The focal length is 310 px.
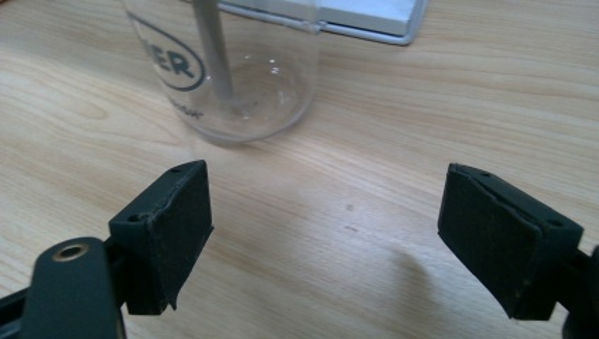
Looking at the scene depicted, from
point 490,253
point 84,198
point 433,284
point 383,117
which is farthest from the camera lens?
point 383,117

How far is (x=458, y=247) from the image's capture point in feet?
0.275

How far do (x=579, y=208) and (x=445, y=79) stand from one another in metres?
0.088

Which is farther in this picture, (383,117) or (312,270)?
(383,117)

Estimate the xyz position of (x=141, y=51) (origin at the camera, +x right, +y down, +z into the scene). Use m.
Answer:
(-0.101, -0.076, 0.197)

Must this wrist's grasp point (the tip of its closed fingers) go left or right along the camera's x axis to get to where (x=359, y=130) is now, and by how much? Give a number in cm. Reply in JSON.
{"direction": "right", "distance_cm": 2.1}

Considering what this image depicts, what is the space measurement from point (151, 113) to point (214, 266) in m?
0.094

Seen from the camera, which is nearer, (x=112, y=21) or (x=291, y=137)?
(x=291, y=137)

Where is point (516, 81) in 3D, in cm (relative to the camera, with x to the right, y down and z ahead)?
(12.1, -4.9, 17.0)

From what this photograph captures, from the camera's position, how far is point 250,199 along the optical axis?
0.129 m

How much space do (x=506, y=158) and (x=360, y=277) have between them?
8.9 centimetres

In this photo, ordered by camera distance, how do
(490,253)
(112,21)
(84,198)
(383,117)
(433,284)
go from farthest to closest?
(112,21)
(383,117)
(84,198)
(433,284)
(490,253)

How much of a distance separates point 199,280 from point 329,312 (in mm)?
47

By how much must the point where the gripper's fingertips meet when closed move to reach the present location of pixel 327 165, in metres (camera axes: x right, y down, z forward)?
(0.004, -0.008, 0.026)

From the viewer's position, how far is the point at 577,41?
7.52 inches

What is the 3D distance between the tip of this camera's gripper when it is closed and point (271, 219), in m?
0.026

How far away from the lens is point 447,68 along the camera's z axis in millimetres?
178

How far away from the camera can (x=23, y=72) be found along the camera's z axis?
0.187 m

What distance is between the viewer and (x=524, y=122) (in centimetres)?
15.2

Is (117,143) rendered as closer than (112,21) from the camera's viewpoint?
Yes

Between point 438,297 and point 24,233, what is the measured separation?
0.525 feet

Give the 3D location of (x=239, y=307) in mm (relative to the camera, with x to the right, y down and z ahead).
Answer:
(-20, 47, 104)

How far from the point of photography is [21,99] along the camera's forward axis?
6.77 inches

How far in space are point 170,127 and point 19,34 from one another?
0.159 m

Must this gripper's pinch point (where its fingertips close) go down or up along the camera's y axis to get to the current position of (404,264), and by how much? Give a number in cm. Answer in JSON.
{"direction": "down", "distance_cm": 2.8}

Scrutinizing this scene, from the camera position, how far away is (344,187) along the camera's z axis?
13.2cm

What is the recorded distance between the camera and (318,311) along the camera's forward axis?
103 mm
